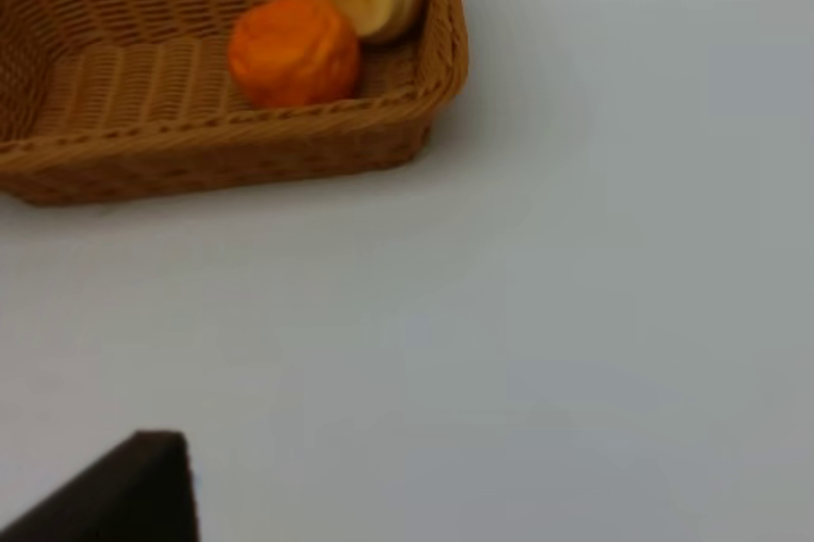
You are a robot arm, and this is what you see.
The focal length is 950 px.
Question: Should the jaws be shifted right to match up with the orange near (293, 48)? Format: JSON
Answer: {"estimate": false}

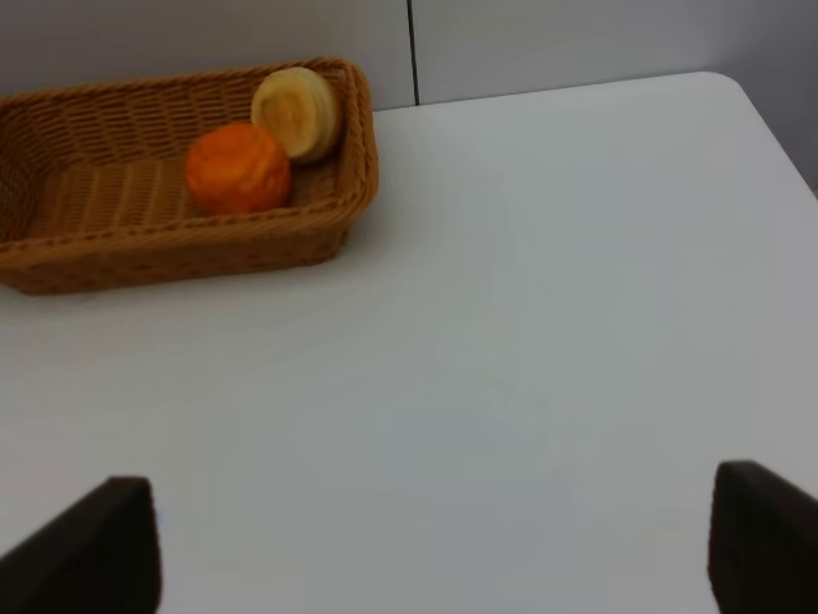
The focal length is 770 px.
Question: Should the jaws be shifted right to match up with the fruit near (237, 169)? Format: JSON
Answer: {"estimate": false}

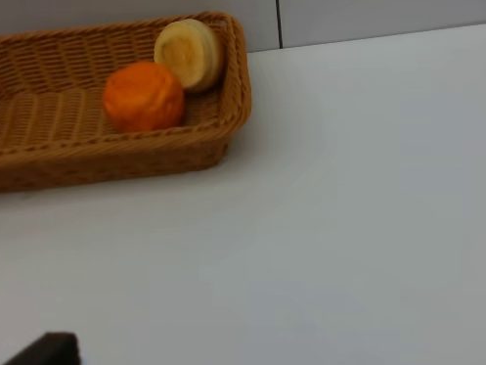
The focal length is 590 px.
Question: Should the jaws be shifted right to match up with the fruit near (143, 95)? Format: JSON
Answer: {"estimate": false}

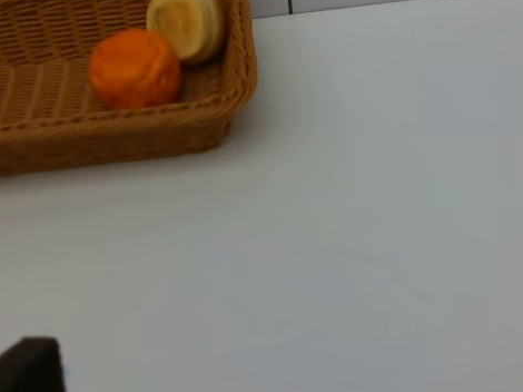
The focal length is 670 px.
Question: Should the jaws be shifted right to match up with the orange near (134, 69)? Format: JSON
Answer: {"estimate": false}

